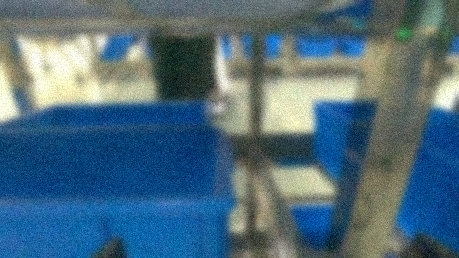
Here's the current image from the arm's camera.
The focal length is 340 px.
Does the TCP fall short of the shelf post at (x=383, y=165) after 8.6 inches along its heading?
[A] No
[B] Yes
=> A
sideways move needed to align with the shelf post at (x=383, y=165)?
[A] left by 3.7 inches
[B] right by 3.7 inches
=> B
